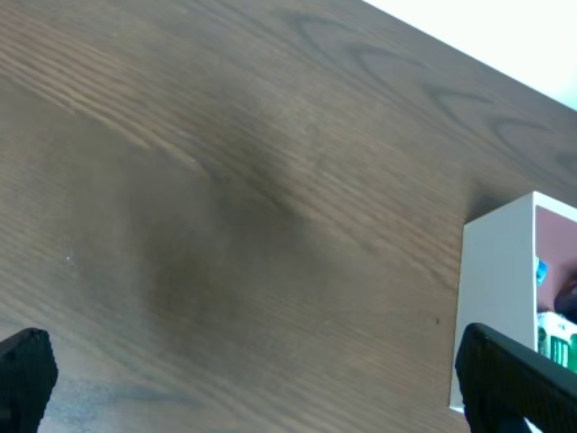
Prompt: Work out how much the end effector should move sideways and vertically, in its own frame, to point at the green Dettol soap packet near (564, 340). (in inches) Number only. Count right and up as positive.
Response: [11.8, -8.8]

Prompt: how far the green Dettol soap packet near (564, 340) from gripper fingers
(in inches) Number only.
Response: 17.2

